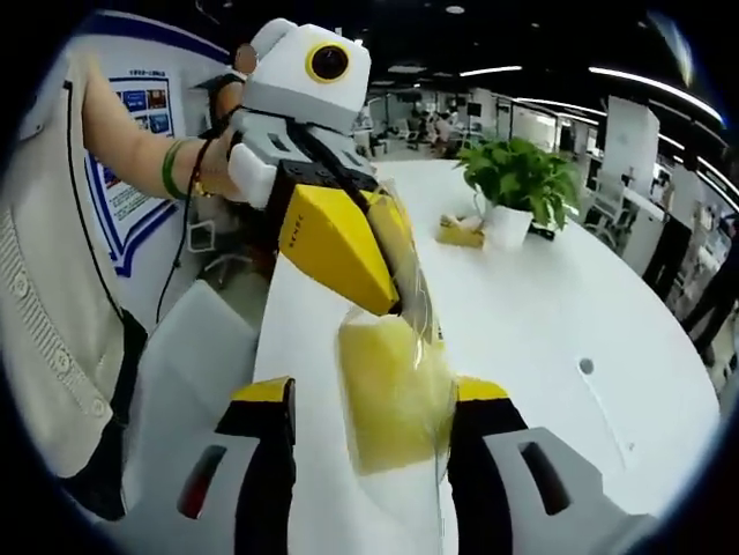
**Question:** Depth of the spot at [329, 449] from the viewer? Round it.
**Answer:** ~27 centimeters

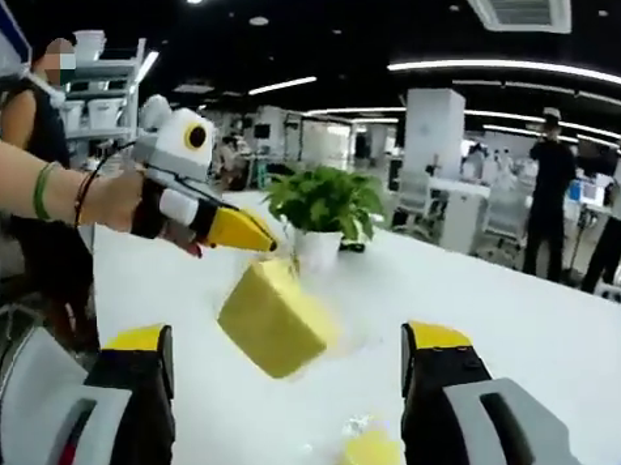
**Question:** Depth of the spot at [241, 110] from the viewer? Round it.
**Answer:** ~567 centimeters

